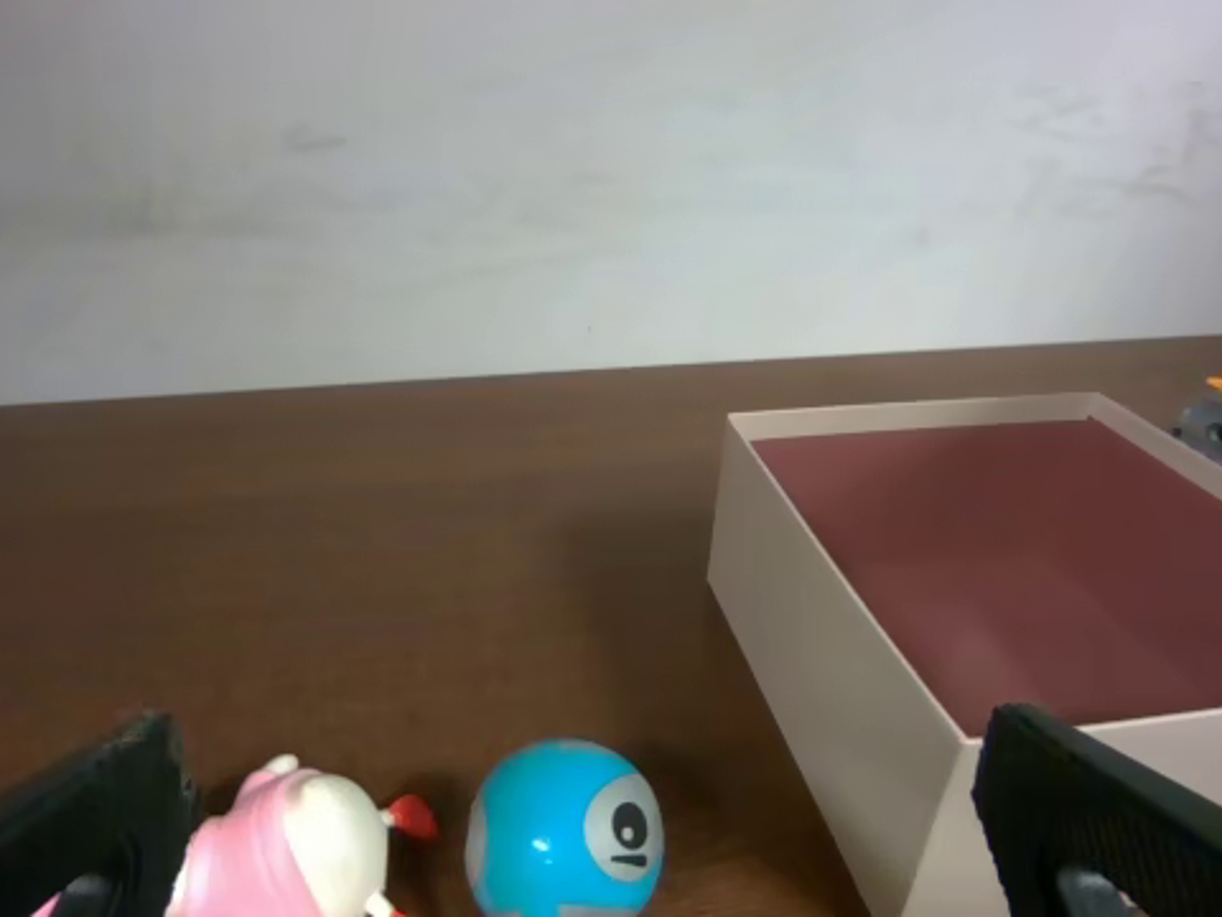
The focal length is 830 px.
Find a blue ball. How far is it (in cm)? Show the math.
Position in the image: (566, 831)
Opposite edges: (469, 829), (663, 829)
Span in pixels = 663 - 469 = 194 px
True span ≈ 5.5 cm
Distance = focal length × true span / span in pixels = 830 × 5.5 / 194 = 23.5 cm
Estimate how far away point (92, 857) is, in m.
0.08
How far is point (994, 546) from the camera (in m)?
0.43
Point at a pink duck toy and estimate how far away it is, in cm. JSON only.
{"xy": [288, 854], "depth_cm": 22.7}
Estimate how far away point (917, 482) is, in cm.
40.4
